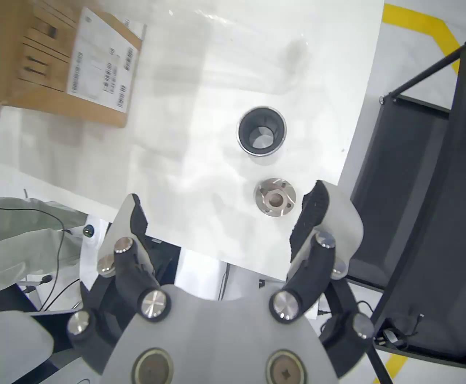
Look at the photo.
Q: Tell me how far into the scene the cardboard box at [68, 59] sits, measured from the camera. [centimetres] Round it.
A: About 17 centimetres.
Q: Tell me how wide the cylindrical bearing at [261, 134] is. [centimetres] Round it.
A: Around 5 centimetres, I'd say.
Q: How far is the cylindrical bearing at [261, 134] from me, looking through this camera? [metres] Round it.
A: Somewhere near 0.24 metres.
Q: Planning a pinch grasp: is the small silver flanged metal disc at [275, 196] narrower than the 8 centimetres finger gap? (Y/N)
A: Y
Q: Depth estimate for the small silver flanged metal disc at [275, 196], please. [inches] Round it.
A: Close to 9 inches.
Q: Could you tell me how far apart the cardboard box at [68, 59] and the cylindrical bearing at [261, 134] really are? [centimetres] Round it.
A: It's about 24 centimetres.
